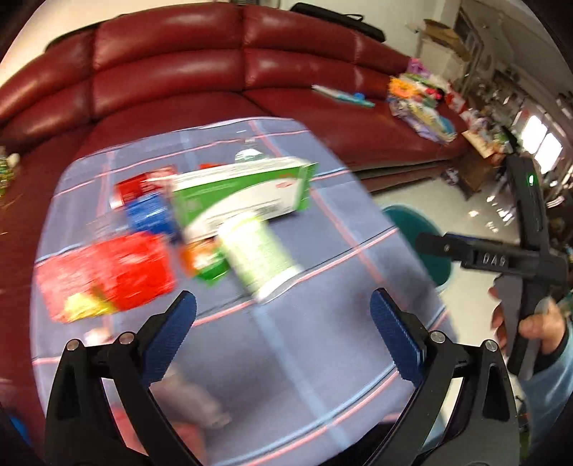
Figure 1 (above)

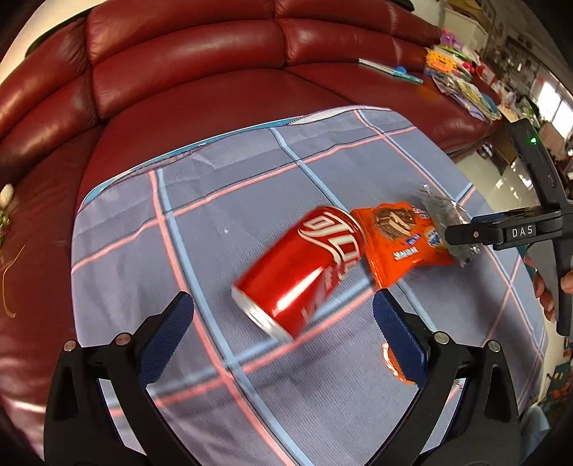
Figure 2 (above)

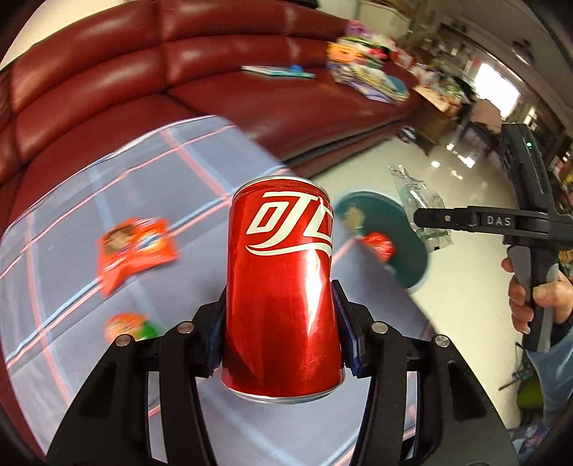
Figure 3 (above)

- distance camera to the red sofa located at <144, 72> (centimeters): 56.5
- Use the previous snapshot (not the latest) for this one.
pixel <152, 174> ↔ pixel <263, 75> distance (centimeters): 57.1
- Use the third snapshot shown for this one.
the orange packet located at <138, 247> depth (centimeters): 20.0
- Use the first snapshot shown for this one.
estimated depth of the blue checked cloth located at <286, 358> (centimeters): 19.6
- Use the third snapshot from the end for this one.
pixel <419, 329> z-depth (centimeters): 7.2
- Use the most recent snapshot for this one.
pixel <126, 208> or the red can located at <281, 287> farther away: pixel <126, 208>
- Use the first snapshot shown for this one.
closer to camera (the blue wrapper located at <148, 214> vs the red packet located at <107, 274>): red packet
